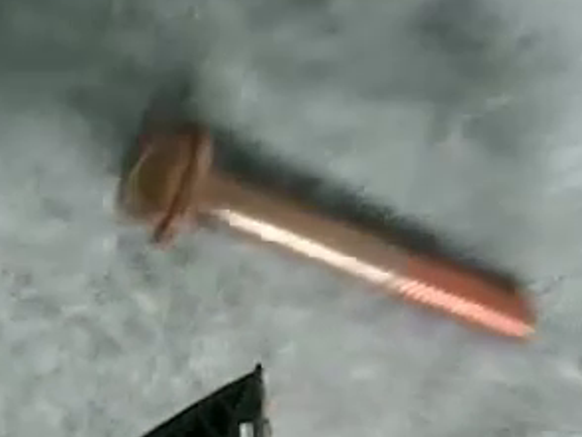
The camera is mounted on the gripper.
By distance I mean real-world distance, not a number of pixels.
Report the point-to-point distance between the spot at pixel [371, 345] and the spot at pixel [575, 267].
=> 4.4cm
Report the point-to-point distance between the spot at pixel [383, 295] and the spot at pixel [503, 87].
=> 4.5cm
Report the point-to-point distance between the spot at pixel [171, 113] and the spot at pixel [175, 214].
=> 1.8cm
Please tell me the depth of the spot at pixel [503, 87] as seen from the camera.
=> 16.8cm
